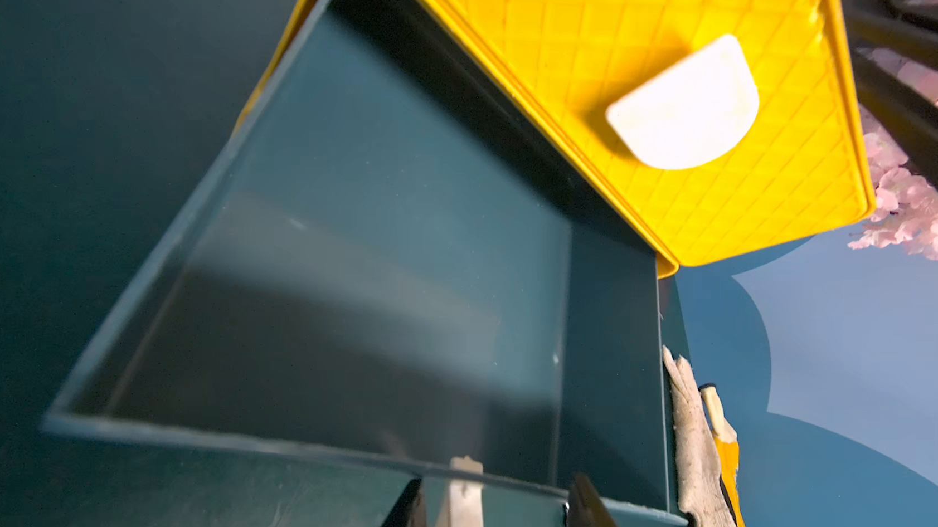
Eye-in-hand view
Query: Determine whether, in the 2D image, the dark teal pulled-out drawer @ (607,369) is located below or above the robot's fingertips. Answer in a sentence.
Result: In the 2D image, the dark teal pulled-out drawer @ (607,369) is above the robot's fingertips.
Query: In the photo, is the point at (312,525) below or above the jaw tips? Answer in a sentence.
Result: The point at (312,525) appears below the jaw tips in the photo.
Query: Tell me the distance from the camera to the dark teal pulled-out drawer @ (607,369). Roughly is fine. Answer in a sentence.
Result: It's about 19 centimeters away.
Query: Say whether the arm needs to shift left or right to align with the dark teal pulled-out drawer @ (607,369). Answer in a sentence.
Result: Pretty sure it's right.
